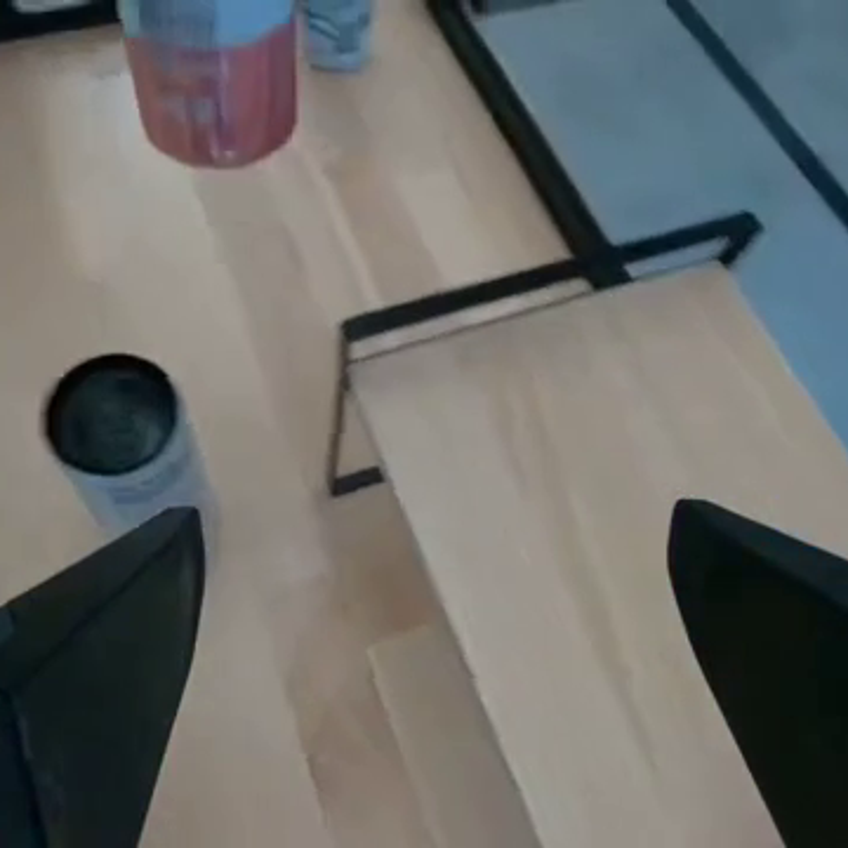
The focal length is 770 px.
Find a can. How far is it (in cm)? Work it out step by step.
Location: (121, 439)
Opposite edges: (66, 475), (191, 433)
Span in pixels = sqrt((191 - 66)^2 + (475 - 433)^2) = 132 px
Physical span: about 5.0 cm
Depth = focal length * physical span / span in pixels = 770 * 5.0 / 132 = 29.2 cm
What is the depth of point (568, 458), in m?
0.320
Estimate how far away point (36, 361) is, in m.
0.482
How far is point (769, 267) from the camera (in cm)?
160.7
